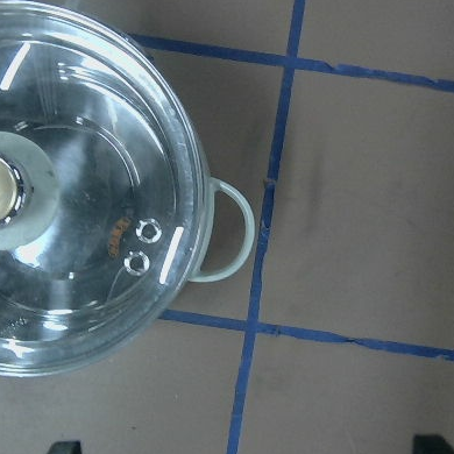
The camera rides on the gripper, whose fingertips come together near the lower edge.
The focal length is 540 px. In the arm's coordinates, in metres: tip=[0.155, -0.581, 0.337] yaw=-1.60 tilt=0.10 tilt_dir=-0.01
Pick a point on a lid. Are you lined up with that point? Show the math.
Lid: at (21, 178)
Where the gripper would land: (219, 312)
Offset right in the picture ≈ -0.110 m
Offset up in the picture ≈ 0.099 m
Picture right, in the arm's axes = (cos(yaw), sin(yaw)) = (cos(-1.60), sin(-1.60)) = (-0.029, -1.000)
Picture up, in the arm's axes = (-sin(yaw), cos(yaw)) = (1.000, -0.029)
Move = offset right * picture right + offset up * picture up = -0.110 * (-0.029, -1.000) + 0.099 * (1.000, -0.029) = (0.102, 0.107) m
Goal = tip + move = (0.155, -0.581) + (0.102, 0.107) = (0.257, -0.474) m
Length of the move = sqrt(0.102^2 + 0.107^2) = 0.148 m
Lined up (within 0.02 m)? 0.148 >= 0.02, so no
